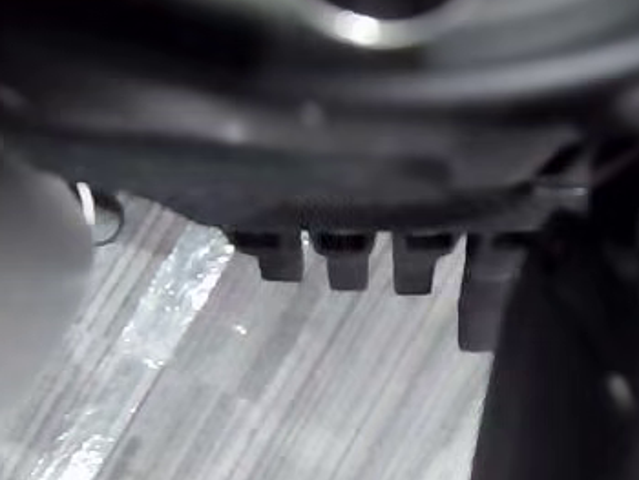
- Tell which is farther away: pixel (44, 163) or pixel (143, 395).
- pixel (143, 395)
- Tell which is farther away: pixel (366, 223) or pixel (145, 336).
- pixel (145, 336)
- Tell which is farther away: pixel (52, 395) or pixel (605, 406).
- pixel (52, 395)
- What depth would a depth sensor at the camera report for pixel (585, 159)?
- 5.0 centimetres
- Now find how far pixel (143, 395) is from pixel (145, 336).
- 6.8 centimetres
